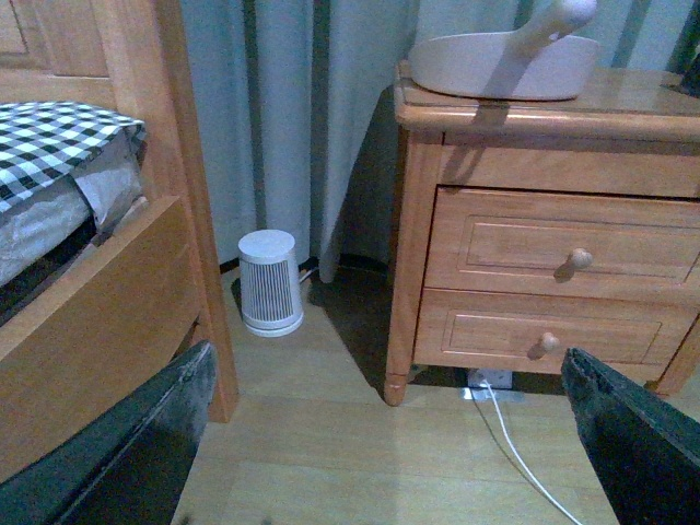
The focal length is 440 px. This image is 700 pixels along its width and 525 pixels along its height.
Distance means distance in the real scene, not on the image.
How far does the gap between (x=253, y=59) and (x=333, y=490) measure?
733 mm

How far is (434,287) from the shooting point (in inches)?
23.32

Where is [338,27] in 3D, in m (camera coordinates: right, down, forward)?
(-0.018, -0.405, 0.729)

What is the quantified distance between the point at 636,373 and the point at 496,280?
0.874 feet

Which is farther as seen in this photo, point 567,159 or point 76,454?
point 567,159

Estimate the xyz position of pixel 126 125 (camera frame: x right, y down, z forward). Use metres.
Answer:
(-0.207, -0.133, 0.401)

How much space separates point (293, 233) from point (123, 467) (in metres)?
0.839

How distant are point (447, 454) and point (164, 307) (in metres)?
0.471

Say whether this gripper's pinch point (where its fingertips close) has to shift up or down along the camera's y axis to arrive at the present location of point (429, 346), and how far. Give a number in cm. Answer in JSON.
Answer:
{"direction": "down", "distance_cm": 9.5}

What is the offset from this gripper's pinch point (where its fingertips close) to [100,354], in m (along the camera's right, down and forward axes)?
(-0.210, 0.048, 0.247)

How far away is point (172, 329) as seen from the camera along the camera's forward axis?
1.567 ft

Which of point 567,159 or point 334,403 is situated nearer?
point 567,159

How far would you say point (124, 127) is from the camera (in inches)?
15.90

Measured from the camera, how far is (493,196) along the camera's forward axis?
0.512m

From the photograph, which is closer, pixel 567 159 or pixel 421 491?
pixel 567 159

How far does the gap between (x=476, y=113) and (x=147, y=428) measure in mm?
456

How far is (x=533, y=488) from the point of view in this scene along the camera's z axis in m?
0.621

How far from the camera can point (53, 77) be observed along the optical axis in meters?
0.433

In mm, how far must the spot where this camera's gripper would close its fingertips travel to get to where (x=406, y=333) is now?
543

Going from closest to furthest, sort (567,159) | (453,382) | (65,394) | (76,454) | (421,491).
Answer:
(76,454)
(65,394)
(567,159)
(421,491)
(453,382)

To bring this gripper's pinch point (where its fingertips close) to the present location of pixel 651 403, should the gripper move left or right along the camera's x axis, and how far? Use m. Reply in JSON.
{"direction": "right", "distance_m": 0.048}

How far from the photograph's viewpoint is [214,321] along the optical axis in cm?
59.9

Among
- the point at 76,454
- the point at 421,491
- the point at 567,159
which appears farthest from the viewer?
the point at 421,491

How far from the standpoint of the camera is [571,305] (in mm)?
583

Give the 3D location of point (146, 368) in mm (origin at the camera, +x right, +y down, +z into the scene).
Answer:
(-197, 96, 421)

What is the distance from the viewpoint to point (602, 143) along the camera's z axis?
1.529 feet
